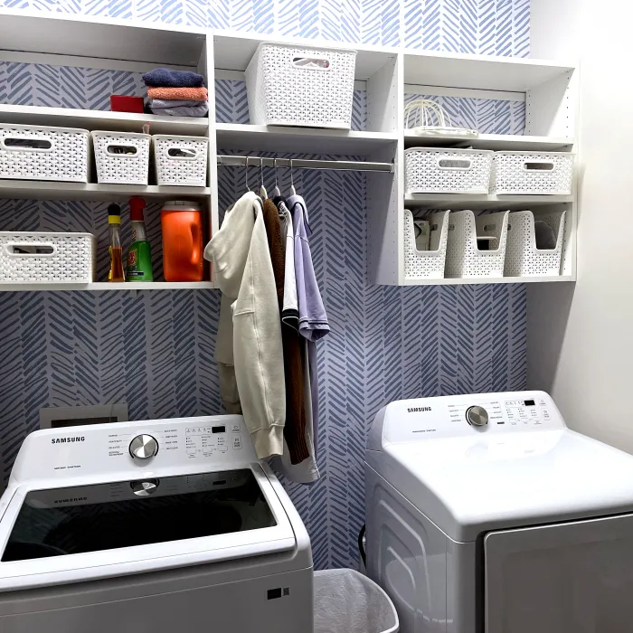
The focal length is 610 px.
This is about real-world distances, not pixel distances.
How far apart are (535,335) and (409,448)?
87cm

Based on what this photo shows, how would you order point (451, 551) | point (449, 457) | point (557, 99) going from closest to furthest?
point (451, 551) < point (449, 457) < point (557, 99)

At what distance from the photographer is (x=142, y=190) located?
1.82 meters

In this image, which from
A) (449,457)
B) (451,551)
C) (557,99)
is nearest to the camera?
(451,551)

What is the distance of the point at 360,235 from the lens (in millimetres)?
2352

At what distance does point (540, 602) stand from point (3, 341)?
1.83 m

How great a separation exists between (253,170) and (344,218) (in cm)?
38

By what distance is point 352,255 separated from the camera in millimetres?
2357

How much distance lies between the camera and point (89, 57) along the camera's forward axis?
6.78 ft

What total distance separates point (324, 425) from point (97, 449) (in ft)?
2.86

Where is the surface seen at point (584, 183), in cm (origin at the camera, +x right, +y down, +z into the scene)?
(96, -48, 220)

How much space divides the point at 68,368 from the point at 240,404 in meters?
0.66

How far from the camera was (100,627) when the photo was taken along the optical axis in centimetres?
132

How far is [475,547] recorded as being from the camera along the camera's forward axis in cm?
150

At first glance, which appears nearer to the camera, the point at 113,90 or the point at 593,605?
the point at 593,605

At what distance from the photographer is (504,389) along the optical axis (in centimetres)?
259

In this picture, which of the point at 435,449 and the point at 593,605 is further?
the point at 435,449

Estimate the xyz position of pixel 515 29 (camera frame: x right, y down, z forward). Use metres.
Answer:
(0.81, -1.17, 2.49)

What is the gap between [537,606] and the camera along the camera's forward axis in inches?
60.7

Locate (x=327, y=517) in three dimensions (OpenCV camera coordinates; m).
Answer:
(0.04, 0.79, 2.41)

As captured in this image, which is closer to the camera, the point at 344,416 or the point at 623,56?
the point at 623,56

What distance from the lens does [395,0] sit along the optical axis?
235 centimetres

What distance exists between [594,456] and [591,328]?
1.67ft
